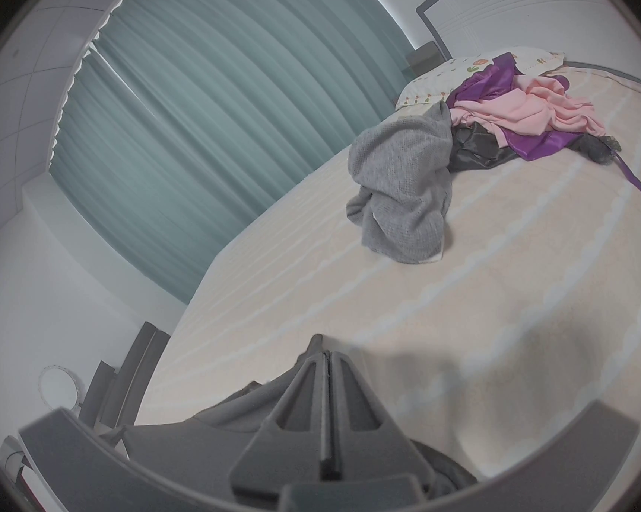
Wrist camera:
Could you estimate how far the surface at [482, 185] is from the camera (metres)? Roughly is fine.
I'd say 0.20 metres.
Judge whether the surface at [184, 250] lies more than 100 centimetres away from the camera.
yes
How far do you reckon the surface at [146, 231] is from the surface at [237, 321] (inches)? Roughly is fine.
Looks like 78 inches.
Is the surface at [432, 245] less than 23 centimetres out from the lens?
yes
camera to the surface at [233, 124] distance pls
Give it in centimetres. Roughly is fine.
Its depth is about 109 centimetres.
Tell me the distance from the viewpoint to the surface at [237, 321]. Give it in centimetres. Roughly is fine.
It's about 40 centimetres away.
